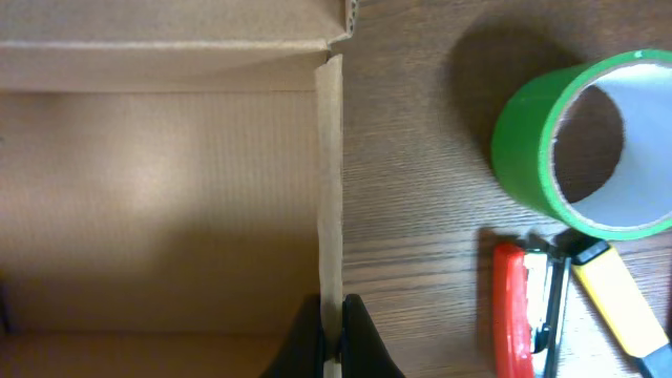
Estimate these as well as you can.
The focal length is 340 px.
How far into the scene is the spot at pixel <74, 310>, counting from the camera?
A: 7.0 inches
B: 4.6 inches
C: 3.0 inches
A
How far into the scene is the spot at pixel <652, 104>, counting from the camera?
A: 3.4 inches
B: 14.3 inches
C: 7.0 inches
C
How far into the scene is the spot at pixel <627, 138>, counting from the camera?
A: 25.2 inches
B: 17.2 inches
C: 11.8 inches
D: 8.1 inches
D
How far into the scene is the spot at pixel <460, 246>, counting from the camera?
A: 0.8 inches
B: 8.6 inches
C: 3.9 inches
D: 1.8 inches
B
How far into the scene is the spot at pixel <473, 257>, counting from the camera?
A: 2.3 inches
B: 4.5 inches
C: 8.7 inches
C
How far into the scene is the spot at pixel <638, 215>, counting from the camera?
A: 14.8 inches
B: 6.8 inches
B
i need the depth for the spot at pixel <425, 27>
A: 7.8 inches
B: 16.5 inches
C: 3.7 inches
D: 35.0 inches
A
